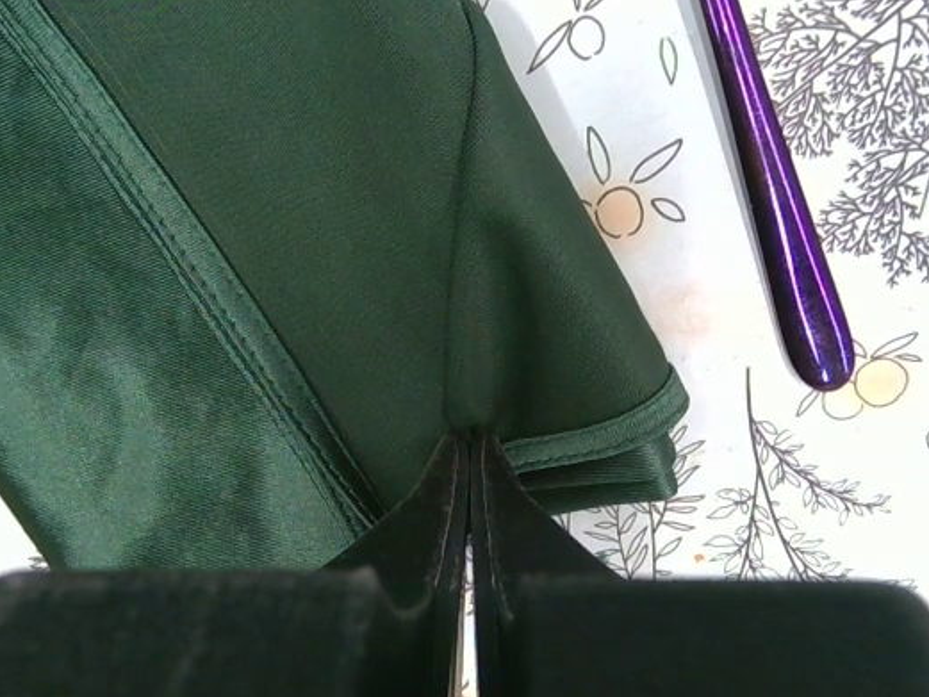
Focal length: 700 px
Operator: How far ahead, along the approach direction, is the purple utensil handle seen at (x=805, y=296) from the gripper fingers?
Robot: 1.3 cm or so.
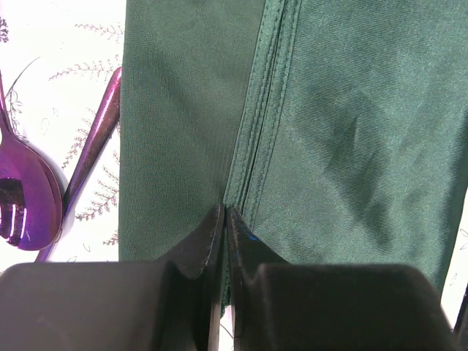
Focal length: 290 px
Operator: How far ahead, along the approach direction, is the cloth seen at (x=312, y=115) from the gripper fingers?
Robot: 3.0 cm or so.
